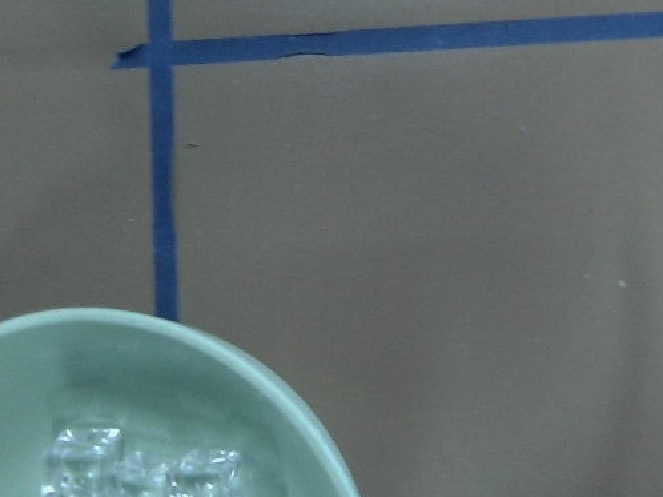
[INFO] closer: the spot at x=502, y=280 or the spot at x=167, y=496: The spot at x=167, y=496.
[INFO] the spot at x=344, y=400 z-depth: 25.1 cm.
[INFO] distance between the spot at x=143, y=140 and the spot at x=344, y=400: 13.4 cm.
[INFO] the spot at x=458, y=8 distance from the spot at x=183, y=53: 11.2 cm.
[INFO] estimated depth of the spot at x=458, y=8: 24.6 cm.
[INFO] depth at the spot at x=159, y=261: 25.1 cm.
